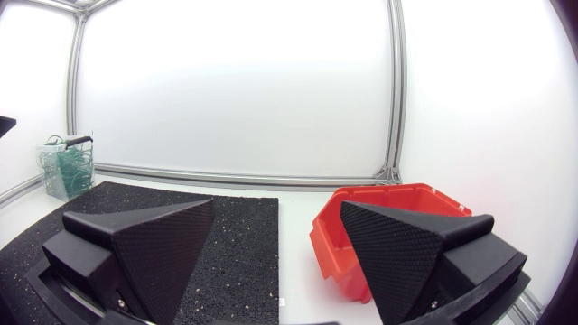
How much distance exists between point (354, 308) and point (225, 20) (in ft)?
2.488

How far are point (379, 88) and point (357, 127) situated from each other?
0.155 m

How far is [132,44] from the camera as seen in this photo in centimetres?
53.4

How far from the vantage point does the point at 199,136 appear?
2.026 ft

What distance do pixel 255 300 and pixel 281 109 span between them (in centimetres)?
50.3

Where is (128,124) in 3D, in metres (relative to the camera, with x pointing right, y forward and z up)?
(-0.560, 0.602, 0.104)

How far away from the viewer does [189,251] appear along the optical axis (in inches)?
3.24

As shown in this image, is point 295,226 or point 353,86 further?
point 353,86

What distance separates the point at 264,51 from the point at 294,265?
0.558m

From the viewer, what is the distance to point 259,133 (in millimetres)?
617

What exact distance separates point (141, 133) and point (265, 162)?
46.3 cm

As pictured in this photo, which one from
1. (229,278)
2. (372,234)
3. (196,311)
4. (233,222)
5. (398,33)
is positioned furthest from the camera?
(398,33)

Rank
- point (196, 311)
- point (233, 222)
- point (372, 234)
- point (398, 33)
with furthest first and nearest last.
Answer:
point (398, 33) → point (233, 222) → point (196, 311) → point (372, 234)

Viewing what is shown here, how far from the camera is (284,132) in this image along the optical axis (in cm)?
61.8

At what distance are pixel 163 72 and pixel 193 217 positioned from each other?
66.3 cm

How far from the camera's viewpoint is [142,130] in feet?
1.997

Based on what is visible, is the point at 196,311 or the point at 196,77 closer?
the point at 196,311

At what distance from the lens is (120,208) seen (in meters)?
0.378

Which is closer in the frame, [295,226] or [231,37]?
[295,226]

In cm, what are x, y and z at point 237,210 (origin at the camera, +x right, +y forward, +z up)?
(-10.0, 45.2, -13.4)

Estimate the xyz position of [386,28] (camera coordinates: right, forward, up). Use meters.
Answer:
(0.360, 0.538, 0.423)

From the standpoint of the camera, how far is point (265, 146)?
24.68 inches

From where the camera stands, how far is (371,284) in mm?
74
